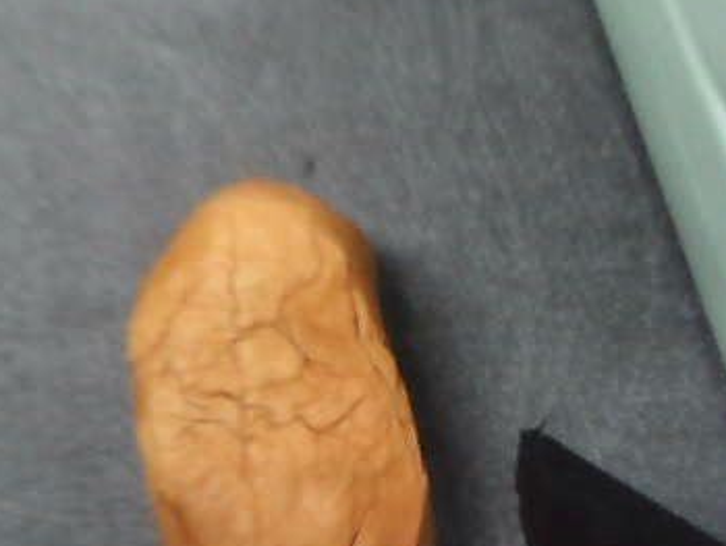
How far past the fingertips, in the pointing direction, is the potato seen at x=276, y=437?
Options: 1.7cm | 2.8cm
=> 2.8cm
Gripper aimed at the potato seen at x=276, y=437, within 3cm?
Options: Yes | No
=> Yes
